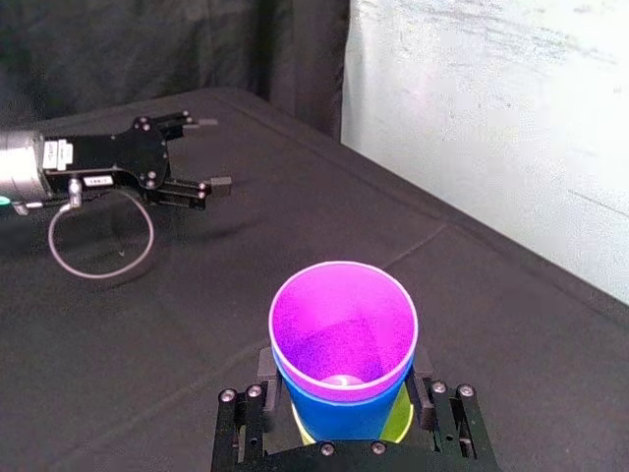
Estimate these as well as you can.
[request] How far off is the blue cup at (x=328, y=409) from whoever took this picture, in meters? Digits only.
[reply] 0.153
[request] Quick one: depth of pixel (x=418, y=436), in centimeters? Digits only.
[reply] 26.8
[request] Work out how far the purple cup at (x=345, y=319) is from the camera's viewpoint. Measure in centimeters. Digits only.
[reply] 18.9
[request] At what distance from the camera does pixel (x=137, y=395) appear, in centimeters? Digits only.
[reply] 28.4
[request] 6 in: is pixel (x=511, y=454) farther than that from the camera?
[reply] Yes
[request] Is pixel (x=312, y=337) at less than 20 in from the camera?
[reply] Yes
